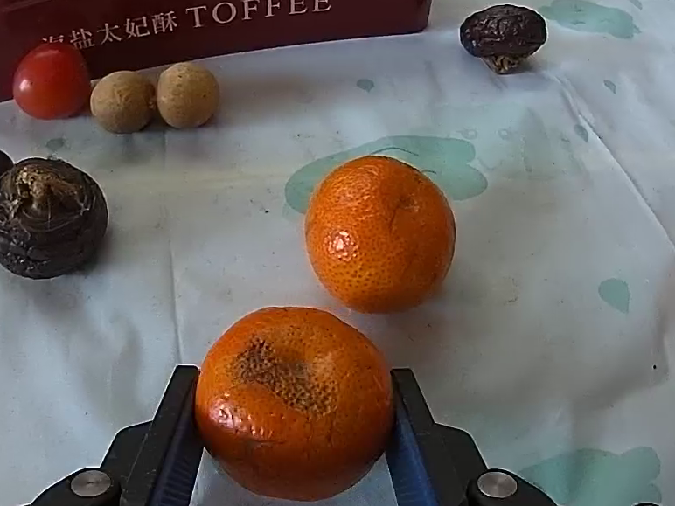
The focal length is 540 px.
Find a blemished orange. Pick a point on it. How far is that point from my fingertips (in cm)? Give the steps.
Where the fingertips would meet: pixel (291, 380), depth: about 13.1 cm
Blemished orange: pixel (295, 412), depth: about 9.5 cm
Ahead = object depth - fingertip depth = 9.5 - 13.1 = -3.6 cm
Right of the fingertips: about 0.1 cm
Down from the fingertips: about -0.3 cm
Total distance = sqrt(ahead^2 + right^2 + down^2) = sqrt((-3.6)^2 + 0.1^2 + (-0.3)^2) = 3.6 cm
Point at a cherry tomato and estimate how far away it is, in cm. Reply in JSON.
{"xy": [52, 77], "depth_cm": 17.9}
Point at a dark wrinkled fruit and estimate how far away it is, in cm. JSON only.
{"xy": [43, 215], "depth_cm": 13.8}
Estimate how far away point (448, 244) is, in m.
0.135
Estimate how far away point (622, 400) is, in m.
0.130
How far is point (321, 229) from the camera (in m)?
0.133
